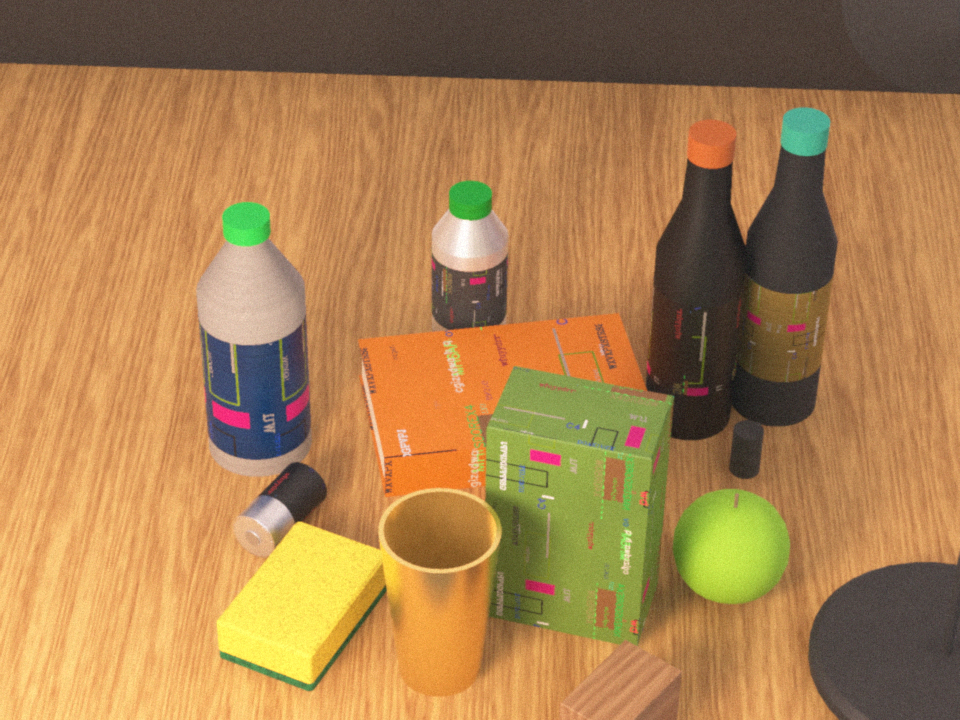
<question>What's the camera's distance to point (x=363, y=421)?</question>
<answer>About 1.58 m</answer>
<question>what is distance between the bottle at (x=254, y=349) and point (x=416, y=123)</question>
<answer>About 0.45 m</answer>
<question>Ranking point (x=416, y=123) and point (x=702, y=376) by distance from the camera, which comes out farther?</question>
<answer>Point (x=416, y=123)</answer>
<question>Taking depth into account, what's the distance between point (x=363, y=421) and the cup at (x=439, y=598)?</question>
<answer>About 0.28 m</answer>
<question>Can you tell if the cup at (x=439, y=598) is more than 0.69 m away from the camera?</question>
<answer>Yes</answer>
